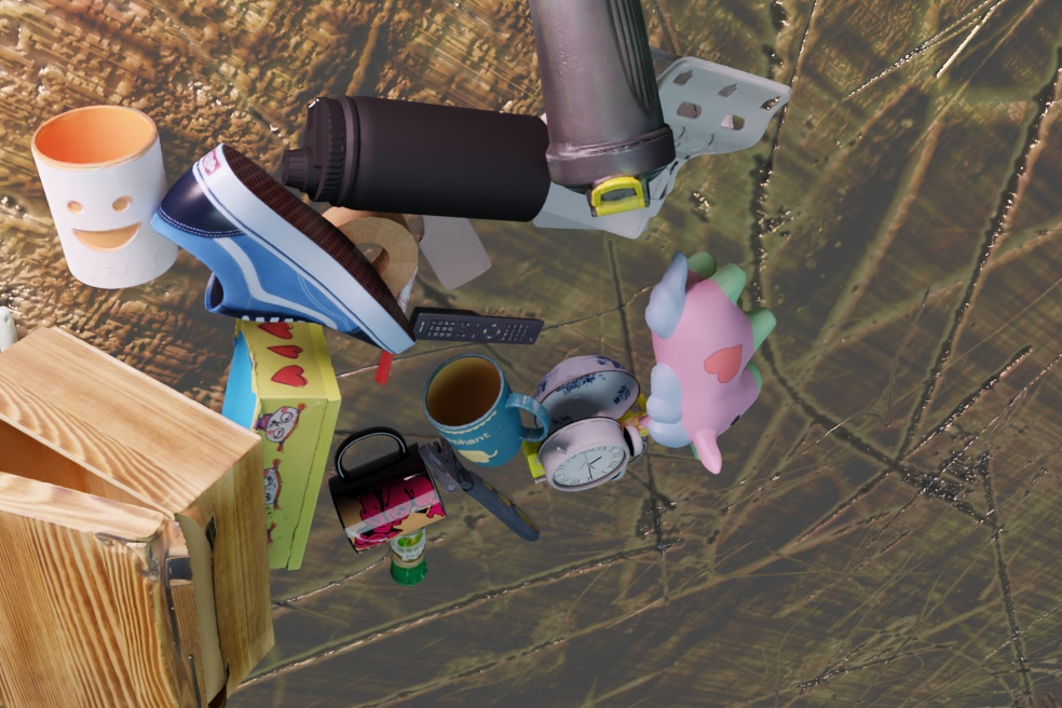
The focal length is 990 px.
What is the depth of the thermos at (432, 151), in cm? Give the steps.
Opposite edges: (285, 150), (551, 181)
Physical span across the view ≈ 20.7 cm
Span in pixels = √((551 − 285)² + (181 − 150)²) = 268 px
Distance = focal length × physical span / span in pixels = 990 × 20.7 / 268 = 76.5 cm
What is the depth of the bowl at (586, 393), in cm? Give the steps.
Opposite edges: (535, 399), (637, 380)
Physical span across the view ≈ 10.6 cm
Span in pixels = √((637 − 535)² + (399 − 380)²) = 104 px
Distance = focal length × physical span / span in pixels = 990 × 10.6 / 104 = 100.9 cm
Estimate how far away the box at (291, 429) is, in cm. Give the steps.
Opposite edges: (313, 323), (272, 569)
Physical span across the view ≈ 22.3 cm
Span in pixels = √((313 − 272)² + (569 − 323)²) = 249 px
Distance = focal length × physical span / span in pixels = 990 × 22.3 / 249 = 88.7 cm
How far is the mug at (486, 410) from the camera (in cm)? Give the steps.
Opposite edges: (434, 370), (520, 448)
Physical span across the view ≈ 11.4 cm
Span in pixels = √((520 − 434)² + (448 − 370)²) = 116 px
Distance = focal length × physical span / span in pixels = 990 × 11.4 / 116 = 97.3 cm
